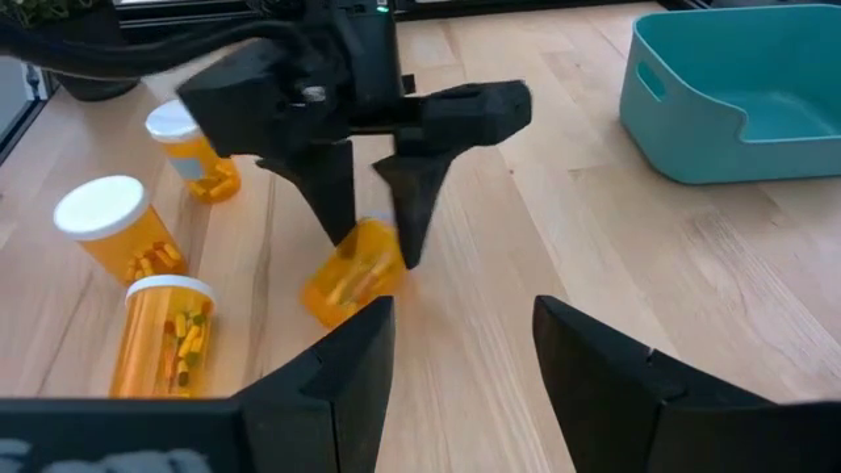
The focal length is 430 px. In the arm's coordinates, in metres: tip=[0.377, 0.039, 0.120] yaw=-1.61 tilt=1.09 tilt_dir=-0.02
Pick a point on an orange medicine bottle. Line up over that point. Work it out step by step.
Orange medicine bottle: at (360, 275)
Where the gripper would land: (455, 456)
Gap right in the picture ~ -0.052 m
Gap up in the picture ~ 0.089 m
Picture right, in the arm's axes = (cos(yaw), sin(yaw)) = (cos(-1.61), sin(-1.61)) = (-0.039, -0.999)
Picture up, in the arm's axes = (-sin(yaw), cos(yaw)) = (0.999, -0.039)
Move = gap right * picture right + gap up * picture up = -0.052 * (-0.039, -0.999) + 0.089 * (0.999, -0.039) = (0.091, 0.048) m
Target = tip + move = (0.377, 0.039) + (0.091, 0.048) = (0.468, 0.087) m
Length of the move = sqrt(0.091**2 + 0.048**2) = 0.103 m
Lined up to begin with (within 0.02 m)? 0.103 >= 0.02, so no
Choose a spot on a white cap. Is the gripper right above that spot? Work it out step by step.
White cap: at (103, 205)
Where the gripper would land: (455, 456)
Gap right in the picture ~ -0.189 m
Gap up in the picture ~ 0.107 m
Picture right, in the arm's axes = (cos(yaw), sin(yaw)) = (cos(-1.61), sin(-1.61)) = (-0.039, -0.999)
Picture up, in the arm's axes = (-sin(yaw), cos(yaw)) = (0.999, -0.039)
Move = gap right * picture right + gap up * picture up = -0.189 * (-0.039, -0.999) + 0.107 * (0.999, -0.039) = (0.114, 0.185) m
Target = tip + move = (0.377, 0.039) + (0.114, 0.185) = (0.491, 0.224) m
Length of the move = sqrt(0.114**2 + 0.185**2) = 0.217 m
Lined up (within 0.02 m)? 0.217 >= 0.02, so no
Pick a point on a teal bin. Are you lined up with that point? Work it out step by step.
Teal bin: at (723, 51)
Where the gripper would land: (455, 456)
Gap right in the picture ~ 0.252 m
Gap up in the picture ~ 0.316 m
Picture right, in the arm's axes = (cos(yaw), sin(yaw)) = (cos(-1.61), sin(-1.61)) = (-0.039, -0.999)
Picture up, in the arm's axes = (-sin(yaw), cos(yaw)) = (0.999, -0.039)
Move = gap right * picture right + gap up * picture up = 0.252 * (-0.039, -0.999) + 0.316 * (0.999, -0.039) = (0.306, -0.264) m
Target = tip + move = (0.377, 0.039) + (0.306, -0.264) = (0.683, -0.225) m
Length of the move = sqrt(0.306**2 + (-0.264)**2) = 0.404 m
Lined up (within 0.02 m)? 0.404 >= 0.02, so no
